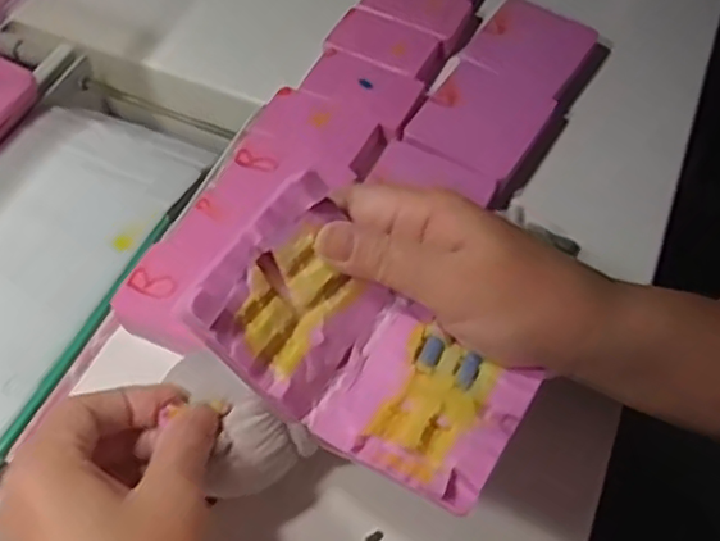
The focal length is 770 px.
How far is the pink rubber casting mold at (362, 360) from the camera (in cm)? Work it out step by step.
Edge pixels: (202, 280), (468, 511)
Real size ≈ 13.3 cm
Apparent size = √((468 - 202)² + (511 - 280)²) = 352 px
Depth = focal length · real size / apparent size = 770 · 13.3 / 352 = 29.1 cm
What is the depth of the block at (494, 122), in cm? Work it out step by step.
Edge pixels: (438, 88), (542, 156)
Real size ≈ 7.8 cm
Apparent size = √((542 - 438)² + (156 - 88)²) = 124 px
Depth = focal length · real size / apparent size = 770 · 7.8 / 124 = 48.4 cm
